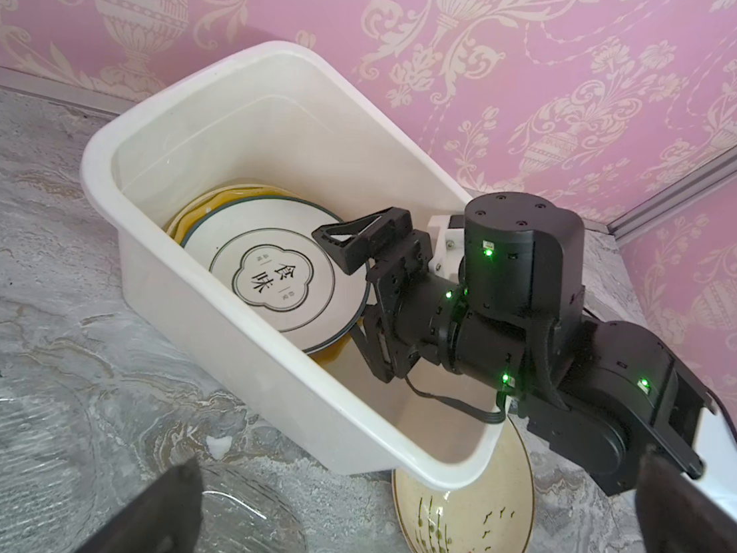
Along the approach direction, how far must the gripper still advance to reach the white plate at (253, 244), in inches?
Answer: 13.3 in
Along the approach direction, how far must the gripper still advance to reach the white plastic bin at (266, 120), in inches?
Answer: 15.0 in
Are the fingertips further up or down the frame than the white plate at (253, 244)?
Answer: down
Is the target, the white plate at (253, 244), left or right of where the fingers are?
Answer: left
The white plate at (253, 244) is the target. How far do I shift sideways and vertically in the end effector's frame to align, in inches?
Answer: 6.4 in left, 5.1 in down
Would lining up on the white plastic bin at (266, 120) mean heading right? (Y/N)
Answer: N
